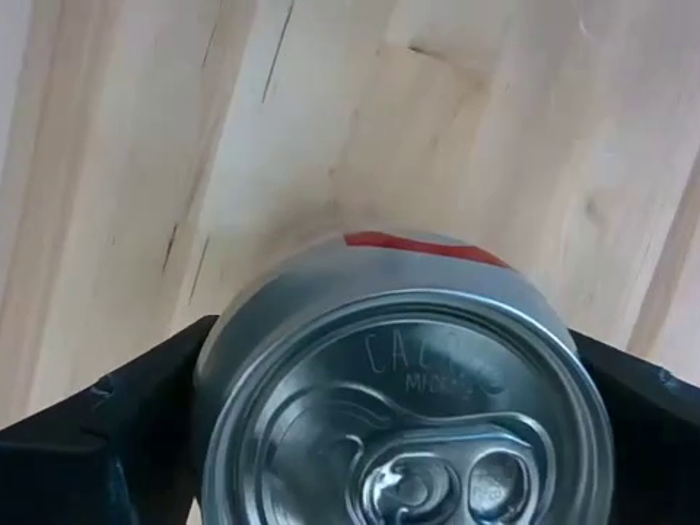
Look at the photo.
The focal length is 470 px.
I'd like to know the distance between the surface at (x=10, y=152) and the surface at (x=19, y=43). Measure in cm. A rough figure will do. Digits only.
4
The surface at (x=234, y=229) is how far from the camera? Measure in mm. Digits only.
174
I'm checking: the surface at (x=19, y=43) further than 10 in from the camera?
nope
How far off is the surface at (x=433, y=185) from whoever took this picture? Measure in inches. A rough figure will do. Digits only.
7
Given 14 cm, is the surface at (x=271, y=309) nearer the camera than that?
yep
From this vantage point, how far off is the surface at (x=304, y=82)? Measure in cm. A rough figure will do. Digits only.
17
